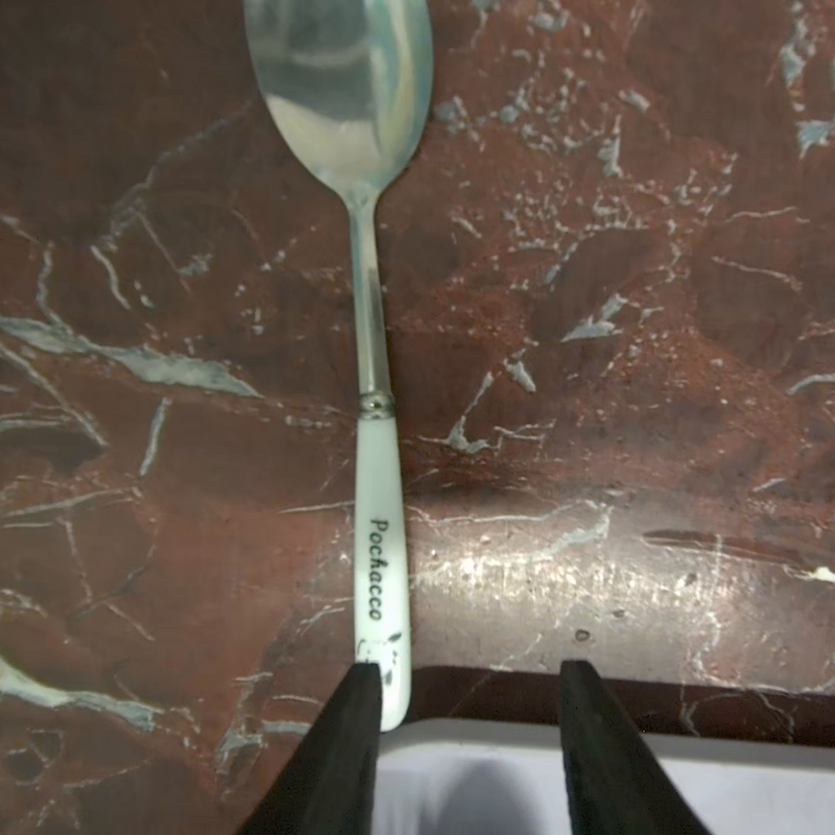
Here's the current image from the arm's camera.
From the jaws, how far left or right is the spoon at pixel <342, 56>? left 2.6 centimetres
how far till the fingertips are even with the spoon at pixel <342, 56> 5.3 centimetres
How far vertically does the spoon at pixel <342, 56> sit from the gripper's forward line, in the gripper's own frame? up 10.6 centimetres
